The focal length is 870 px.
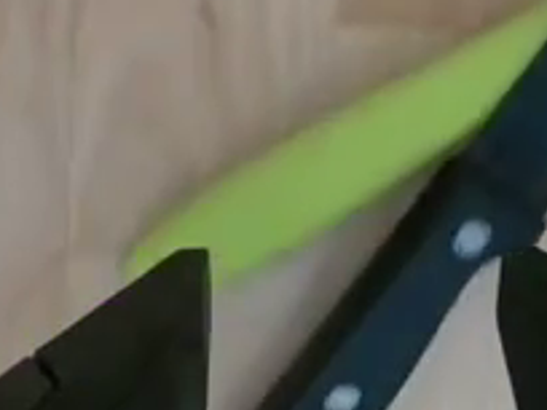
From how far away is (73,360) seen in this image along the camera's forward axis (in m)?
0.075

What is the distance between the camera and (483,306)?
0.175m

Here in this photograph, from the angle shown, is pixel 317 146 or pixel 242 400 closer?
pixel 317 146

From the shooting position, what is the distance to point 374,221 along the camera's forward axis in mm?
165

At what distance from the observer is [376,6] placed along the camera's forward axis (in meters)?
0.151

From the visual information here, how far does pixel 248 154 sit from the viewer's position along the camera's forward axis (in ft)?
0.522

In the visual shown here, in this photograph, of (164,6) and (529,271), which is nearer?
(529,271)

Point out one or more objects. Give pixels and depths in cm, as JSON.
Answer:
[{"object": "black-handled knife", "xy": [400, 328], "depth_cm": 15.7}]

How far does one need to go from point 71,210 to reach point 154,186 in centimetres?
1.6

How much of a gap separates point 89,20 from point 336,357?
0.074m

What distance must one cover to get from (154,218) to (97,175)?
0.043 feet

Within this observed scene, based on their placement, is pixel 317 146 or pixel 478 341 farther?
pixel 478 341

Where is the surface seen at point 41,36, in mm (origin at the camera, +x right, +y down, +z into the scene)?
(-40, -29, 148)

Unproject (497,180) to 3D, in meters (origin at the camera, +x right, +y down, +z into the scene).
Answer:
(0.038, -0.004, 0.149)

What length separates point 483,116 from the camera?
14.8cm

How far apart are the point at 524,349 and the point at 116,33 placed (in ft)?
0.286

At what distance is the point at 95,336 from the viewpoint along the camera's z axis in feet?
0.261

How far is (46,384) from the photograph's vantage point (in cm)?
7.1
